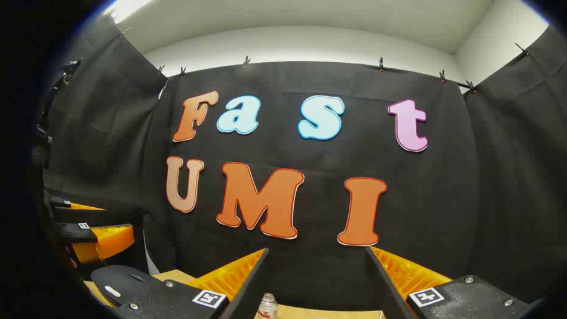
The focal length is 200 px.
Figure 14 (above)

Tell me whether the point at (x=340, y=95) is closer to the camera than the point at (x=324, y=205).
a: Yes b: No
b: No
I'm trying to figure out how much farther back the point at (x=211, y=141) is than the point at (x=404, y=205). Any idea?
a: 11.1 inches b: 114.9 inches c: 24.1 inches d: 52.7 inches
a: 11.1 inches
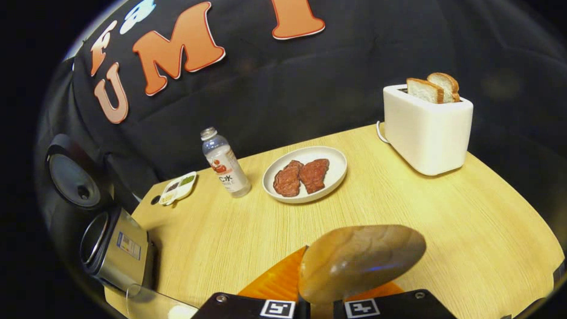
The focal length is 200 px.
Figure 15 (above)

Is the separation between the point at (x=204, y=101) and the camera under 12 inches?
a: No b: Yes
a: No
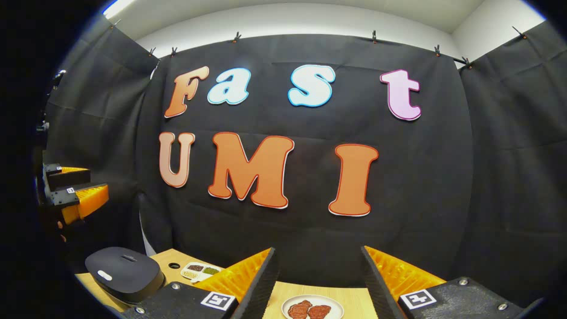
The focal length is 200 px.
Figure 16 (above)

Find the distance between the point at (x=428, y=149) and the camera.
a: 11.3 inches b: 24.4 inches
b: 24.4 inches
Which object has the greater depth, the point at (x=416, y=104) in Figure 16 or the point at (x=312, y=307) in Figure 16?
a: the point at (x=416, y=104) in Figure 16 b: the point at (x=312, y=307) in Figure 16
a: the point at (x=416, y=104) in Figure 16
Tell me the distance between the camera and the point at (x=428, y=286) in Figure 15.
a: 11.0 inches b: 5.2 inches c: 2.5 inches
b: 5.2 inches
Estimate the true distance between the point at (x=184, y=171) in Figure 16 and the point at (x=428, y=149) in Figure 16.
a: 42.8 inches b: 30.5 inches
a: 42.8 inches
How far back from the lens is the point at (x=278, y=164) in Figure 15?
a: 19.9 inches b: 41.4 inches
a: 19.9 inches
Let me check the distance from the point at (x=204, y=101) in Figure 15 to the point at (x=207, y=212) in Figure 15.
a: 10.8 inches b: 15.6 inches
b: 15.6 inches
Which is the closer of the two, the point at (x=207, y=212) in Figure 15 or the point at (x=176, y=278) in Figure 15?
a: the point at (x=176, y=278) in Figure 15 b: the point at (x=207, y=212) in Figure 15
a: the point at (x=176, y=278) in Figure 15
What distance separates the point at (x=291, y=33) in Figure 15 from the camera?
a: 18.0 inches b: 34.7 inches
a: 18.0 inches
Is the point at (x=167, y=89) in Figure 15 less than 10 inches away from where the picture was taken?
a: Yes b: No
b: No
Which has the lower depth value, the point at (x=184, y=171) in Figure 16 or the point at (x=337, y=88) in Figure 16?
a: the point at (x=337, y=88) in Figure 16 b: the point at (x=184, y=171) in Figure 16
a: the point at (x=337, y=88) in Figure 16
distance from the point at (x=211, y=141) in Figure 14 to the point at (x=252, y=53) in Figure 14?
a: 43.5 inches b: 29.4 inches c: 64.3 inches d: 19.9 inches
c: 64.3 inches
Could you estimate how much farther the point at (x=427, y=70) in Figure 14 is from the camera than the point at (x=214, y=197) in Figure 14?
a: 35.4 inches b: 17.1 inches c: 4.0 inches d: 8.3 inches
a: 35.4 inches
